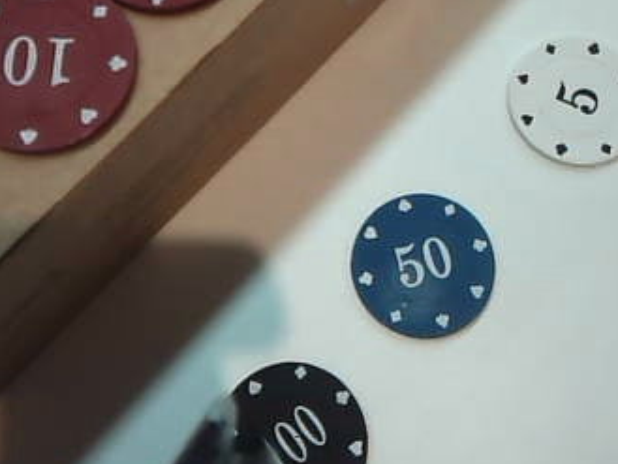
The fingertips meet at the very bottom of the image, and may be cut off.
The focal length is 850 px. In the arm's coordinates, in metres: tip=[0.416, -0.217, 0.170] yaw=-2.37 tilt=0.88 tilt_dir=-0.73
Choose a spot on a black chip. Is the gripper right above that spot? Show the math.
Black chip: at (301, 440)
Going straight down, the gripper lands at: (307, 453)
Gap right in the image ≈ -0.001 m
Gap up in the image ≈ 0.003 m
Image right, in the arm's axes = (cos(yaw), sin(yaw)) = (cos(-2.37), sin(-2.37)) = (-0.717, -0.697)
Image up, in the arm's axes = (-sin(yaw), cos(yaw)) = (0.697, -0.717)
Move = gap right * image right + gap up * image up = -0.001 * (-0.717, -0.697) + 0.003 * (0.697, -0.717) = (0.003, -0.001) m
Target = tip + move = (0.416, -0.217) + (0.003, -0.001) = (0.419, -0.218) m
Distance to move = sqrt(0.003^2 + (-0.001)^2) = 0.003 m
Lined up (within 0.02 m)? 0.003 < 0.02, so yes
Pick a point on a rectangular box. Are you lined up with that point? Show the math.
Rectangular box: at (186, 100)
Going straight down, the gripper lands at: (307, 453)
Gap right in the image ≈ -0.024 m
Gap up in the image ≈ 0.070 m
Image right, in the arm's axes = (cos(yaw), sin(yaw)) = (cos(-2.37), sin(-2.37)) = (-0.717, -0.697)
Image up, in the arm's axes = (-sin(yaw), cos(yaw)) = (0.697, -0.717)
Move = gap right * image right + gap up * image up = -0.024 * (-0.717, -0.697) + 0.070 * (0.697, -0.717) = (0.066, -0.033) m
Target = tip + move = (0.416, -0.217) + (0.066, -0.033) = (0.482, -0.250) m
Distance to move = sqrt(0.066^2 + (-0.033)^2) = 0.074 m
Lined up (within 0.02 m)? 0.074 >= 0.02, so no
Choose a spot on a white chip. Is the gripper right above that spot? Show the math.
White chip: at (577, 100)
Going straight down, the gripper lands at: (307, 453)
Gap right in the image ≈ 0.074 m
Gap up in the image ≈ 0.095 m
Image right, in the arm's axes = (cos(yaw), sin(yaw)) = (cos(-2.37), sin(-2.37)) = (-0.717, -0.697)
Image up, in the arm's axes = (-sin(yaw), cos(yaw)) = (0.697, -0.717)
Move = gap right * image right + gap up * image up = 0.074 * (-0.717, -0.697) + 0.095 * (0.697, -0.717) = (0.013, -0.120) m
Target = tip + move = (0.416, -0.217) + (0.013, -0.120) = (0.429, -0.337) m
Distance to move = sqrt(0.013^2 + (-0.120)^2) = 0.121 m
Lined up (within 0.02 m)? 0.121 >= 0.02, so no
